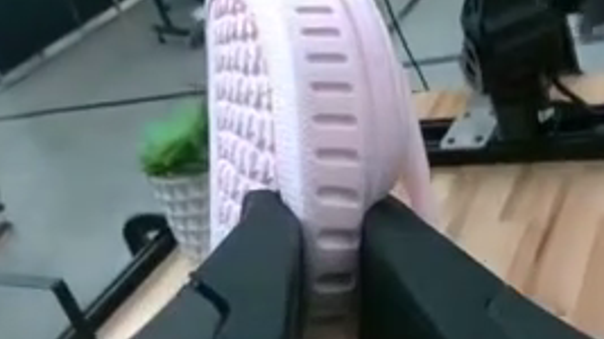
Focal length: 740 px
What's the camera depth reading for the ribbed sole at (283, 71), in millimeters? Reply in plain English.
Answer:
About 103 millimetres.
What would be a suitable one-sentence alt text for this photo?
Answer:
A gripper with dark fingers holds a pale pink, shoe-like item above a wooden tabletop, with a green potted plant behind it.
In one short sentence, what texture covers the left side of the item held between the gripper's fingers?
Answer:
It is covered in rows of small raised bumps.
how about point (240, 179), is it farther than 63 millimetres from the camera
Answer:
Yes.
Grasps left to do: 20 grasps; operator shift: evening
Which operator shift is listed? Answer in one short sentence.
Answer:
The operator shift listed is evening.
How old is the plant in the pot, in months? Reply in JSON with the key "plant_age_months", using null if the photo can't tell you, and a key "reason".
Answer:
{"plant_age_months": null, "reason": "A photo can't show how old the plant is."}
